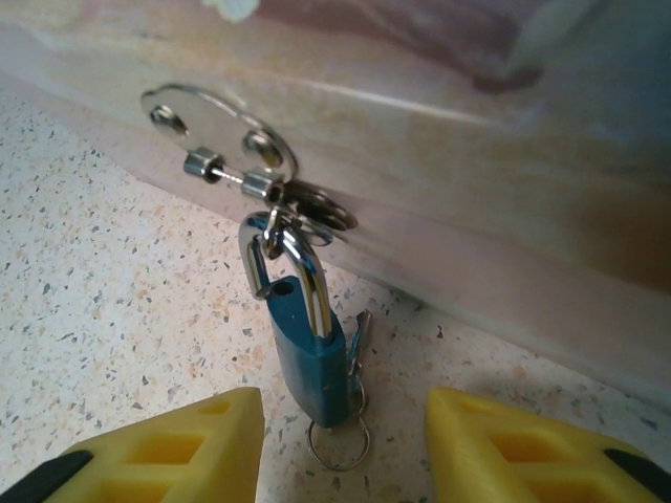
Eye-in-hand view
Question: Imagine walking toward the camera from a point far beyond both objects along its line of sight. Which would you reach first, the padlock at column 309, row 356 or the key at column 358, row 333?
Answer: The key.

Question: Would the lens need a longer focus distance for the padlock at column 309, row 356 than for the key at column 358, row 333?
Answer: No.

